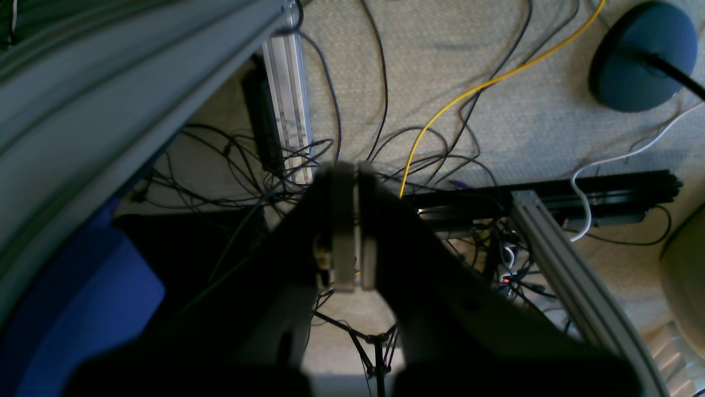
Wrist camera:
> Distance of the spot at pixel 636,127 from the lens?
73.5 centimetres or so.
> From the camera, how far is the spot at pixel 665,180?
Somewhere near 79.0 centimetres.
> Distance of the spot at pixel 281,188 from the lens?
80.6 centimetres, roughly.
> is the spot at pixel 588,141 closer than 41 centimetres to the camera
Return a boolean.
False
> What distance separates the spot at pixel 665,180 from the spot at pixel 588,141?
Around 25.9 centimetres.
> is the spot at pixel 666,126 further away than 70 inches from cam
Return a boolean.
False
